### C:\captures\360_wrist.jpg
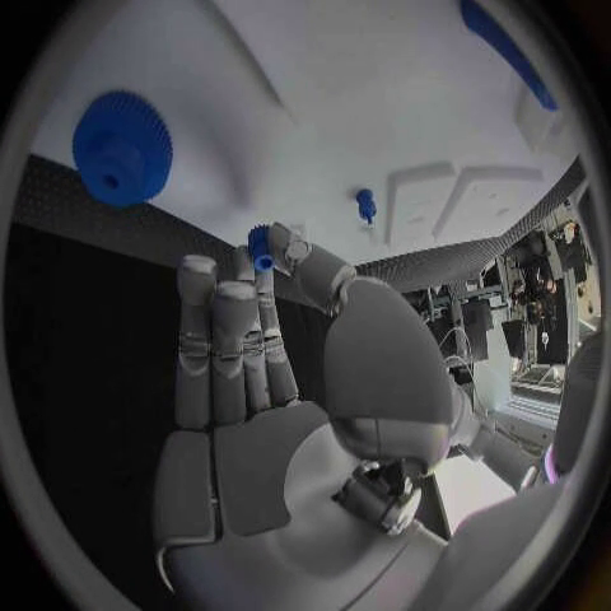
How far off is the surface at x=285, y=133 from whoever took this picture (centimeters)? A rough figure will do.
7

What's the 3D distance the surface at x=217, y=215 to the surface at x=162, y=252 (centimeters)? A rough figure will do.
10

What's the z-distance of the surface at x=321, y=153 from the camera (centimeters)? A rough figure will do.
9

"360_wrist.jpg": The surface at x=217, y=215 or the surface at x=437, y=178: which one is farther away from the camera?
surface at x=217, y=215

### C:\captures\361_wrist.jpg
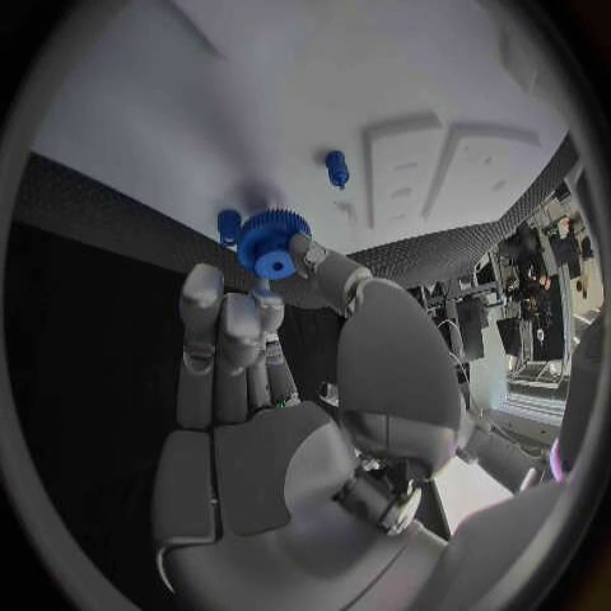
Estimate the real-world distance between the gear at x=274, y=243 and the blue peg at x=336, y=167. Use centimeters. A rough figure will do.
6

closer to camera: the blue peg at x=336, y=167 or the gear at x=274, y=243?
blue peg

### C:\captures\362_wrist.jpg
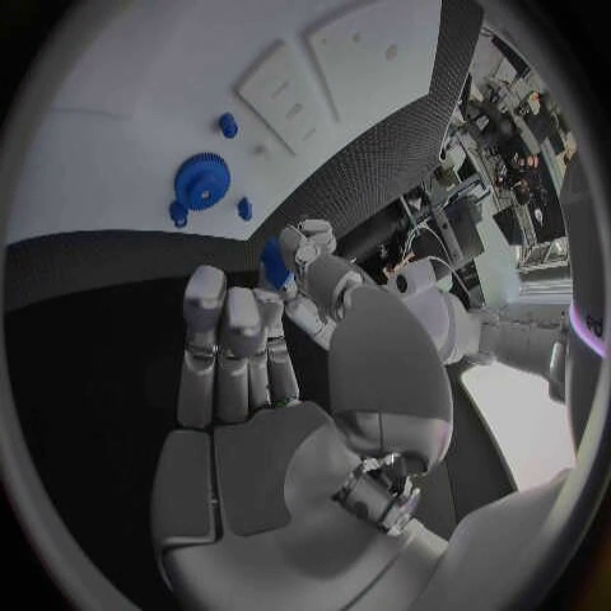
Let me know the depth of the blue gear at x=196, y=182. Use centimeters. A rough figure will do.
13

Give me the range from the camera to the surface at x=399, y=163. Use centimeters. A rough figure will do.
32

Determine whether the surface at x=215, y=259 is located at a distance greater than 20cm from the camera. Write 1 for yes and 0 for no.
1

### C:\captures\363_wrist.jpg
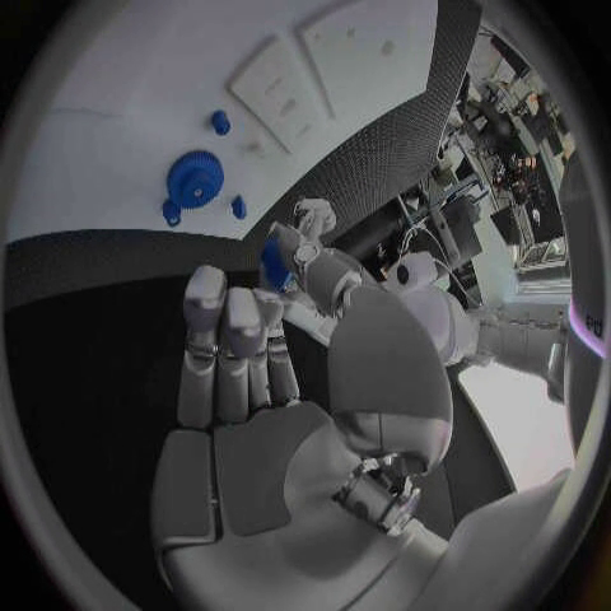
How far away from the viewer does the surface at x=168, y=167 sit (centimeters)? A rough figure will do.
11

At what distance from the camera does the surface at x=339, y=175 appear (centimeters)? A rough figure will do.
29

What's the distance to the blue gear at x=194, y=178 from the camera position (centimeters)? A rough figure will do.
13

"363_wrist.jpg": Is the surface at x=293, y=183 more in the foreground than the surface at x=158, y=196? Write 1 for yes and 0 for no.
0

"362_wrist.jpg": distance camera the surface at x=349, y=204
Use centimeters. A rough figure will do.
42

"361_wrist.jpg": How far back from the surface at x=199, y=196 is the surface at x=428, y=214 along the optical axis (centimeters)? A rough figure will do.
4

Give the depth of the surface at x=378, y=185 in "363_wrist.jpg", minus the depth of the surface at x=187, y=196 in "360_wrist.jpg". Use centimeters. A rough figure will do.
30

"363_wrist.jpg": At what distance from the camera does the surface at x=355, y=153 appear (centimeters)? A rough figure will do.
24

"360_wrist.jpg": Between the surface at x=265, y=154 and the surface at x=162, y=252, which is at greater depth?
surface at x=162, y=252

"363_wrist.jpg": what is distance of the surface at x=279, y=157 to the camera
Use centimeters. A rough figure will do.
19

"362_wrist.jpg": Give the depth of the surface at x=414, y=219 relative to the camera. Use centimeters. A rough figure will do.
95

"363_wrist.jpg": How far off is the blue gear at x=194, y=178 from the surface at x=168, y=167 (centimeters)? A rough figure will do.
3

